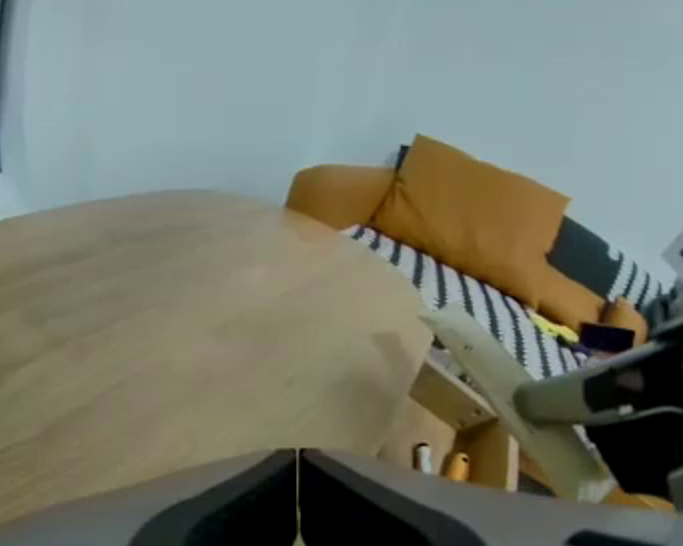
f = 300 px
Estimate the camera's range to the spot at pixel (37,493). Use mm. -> 84 mm
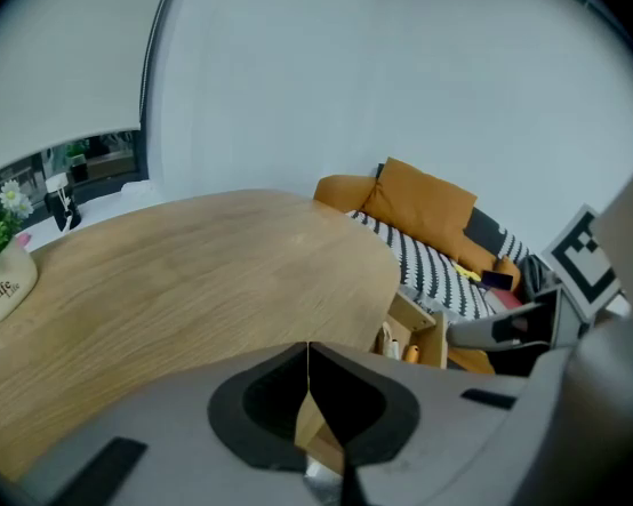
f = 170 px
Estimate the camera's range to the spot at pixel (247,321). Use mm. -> 178 mm
